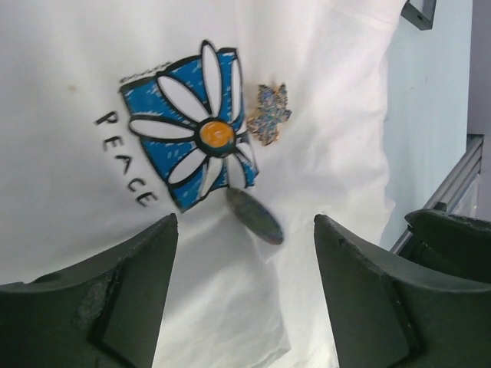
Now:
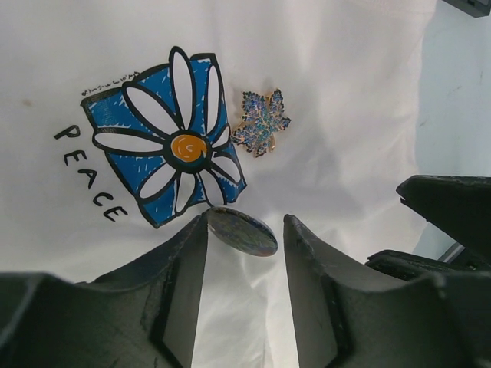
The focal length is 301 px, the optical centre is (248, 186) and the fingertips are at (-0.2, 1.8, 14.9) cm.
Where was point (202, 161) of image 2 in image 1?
[228, 146]
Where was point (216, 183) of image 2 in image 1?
[240, 168]
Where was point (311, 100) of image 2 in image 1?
[308, 94]
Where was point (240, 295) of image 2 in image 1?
[257, 273]
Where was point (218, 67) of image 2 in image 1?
[239, 60]
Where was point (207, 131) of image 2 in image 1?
[233, 119]
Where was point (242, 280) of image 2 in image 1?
[257, 260]
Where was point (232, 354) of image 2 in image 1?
[255, 327]
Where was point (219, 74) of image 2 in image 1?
[240, 67]
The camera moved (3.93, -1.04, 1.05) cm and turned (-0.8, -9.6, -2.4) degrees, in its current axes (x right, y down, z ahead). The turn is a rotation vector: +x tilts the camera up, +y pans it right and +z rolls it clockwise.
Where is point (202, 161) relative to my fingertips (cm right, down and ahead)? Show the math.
In image 1: (228, 146)
Lens distortion: small
Without the rotation = (228, 146) rotated by (0.8, 9.6, 2.4) degrees = (280, 142)
Disparity in x = 280 − 202 = 78 px
Pixels from centre = 280 − 248 = 32 px
Depth = (focal length × move right − pixels from centre × move ahead) / disparity = (301 × 3.93 − 32 × 1.05) / 78 = (1182.93 − 33.6) / 78 = 1149.33 / 78 = 14.7 cm
Right of the camera = (x − centre x) × depth / focal length = (202 − 248) × 14.7 / 301 = -2.2 cm
Down from the camera = (y − centre y) × depth / focal length = (161 − 186) × 14.7 / 301 = -1.2 cm
Offset = (right, down, depth) − fingertips = (-2.2, -1.2, 14.7) − (-0.2, 1.8, 14.9) = (-2.0, -3.0, -0.2) cm
Is that point where the fingertips would close? no
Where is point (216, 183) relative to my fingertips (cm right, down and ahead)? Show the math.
In image 1: (240, 168)
Lens distortion: small
Without the rotation = (240, 168) rotated by (0.8, 9.6, 2.4) degrees = (292, 164)
Disparity in x = 292 − 216 = 76 px
Pixels from centre = 292 − 248 = 44 px
Depth = (focal length × move right − pixels from centre × move ahead) / disparity = (301 × 3.93 − 44 × 1.05) / 76 = (1182.93 − 46.2) / 76 = 1136.73 / 76 = 15.0 cm
Right of the camera = (x − centre x) × depth / focal length = (216 − 248) × 15.0 / 301 = -1.6 cm
Down from the camera = (y − centre y) × depth / focal length = (183 − 186) × 15.0 / 301 = -0.1 cm
Offset = (right, down, depth) − fingertips = (-1.6, -0.1, 15.0) − (-0.2, 1.8, 14.9) = (-1.4, -1.9, 0.1) cm
Is that point where the fingertips would close? maybe
